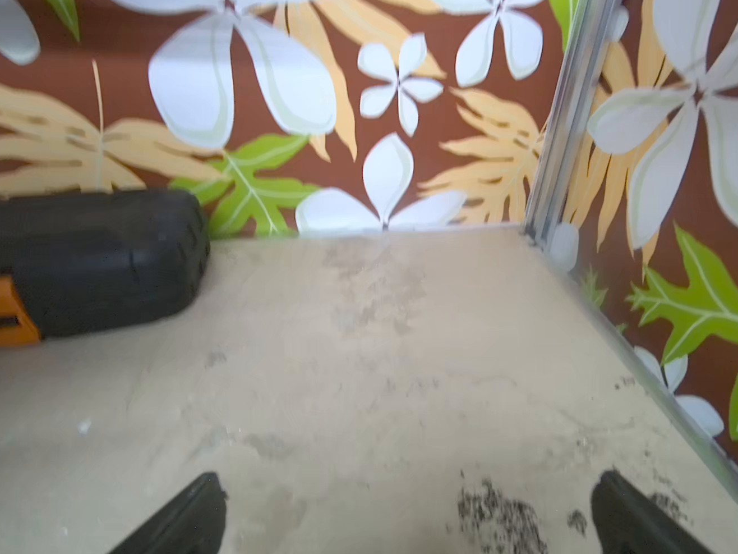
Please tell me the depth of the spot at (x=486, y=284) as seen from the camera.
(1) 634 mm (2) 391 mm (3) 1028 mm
(2) 391 mm
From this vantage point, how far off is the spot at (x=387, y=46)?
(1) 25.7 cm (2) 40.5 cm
(2) 40.5 cm
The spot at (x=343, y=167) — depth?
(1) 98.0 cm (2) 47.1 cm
(2) 47.1 cm
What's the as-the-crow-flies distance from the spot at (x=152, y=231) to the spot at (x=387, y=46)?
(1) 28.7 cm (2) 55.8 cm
(1) 28.7 cm
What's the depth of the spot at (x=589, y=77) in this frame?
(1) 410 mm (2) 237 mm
(1) 410 mm
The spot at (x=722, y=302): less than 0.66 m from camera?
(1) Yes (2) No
(1) Yes
